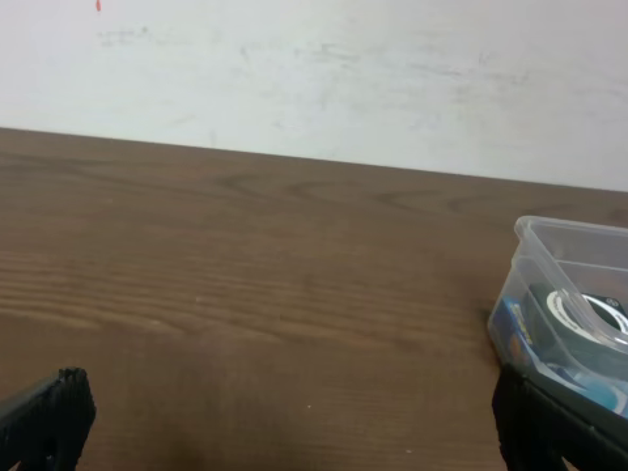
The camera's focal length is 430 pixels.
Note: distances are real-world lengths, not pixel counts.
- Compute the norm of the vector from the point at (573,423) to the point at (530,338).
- 10.5 inches.
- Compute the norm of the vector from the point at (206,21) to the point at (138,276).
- 13.1 inches.
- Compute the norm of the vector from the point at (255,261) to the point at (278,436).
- 6.8 inches.
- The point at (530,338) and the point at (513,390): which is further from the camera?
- The point at (530,338).
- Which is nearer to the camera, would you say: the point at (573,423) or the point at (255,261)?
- The point at (573,423).
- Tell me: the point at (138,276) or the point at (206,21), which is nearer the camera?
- The point at (138,276).
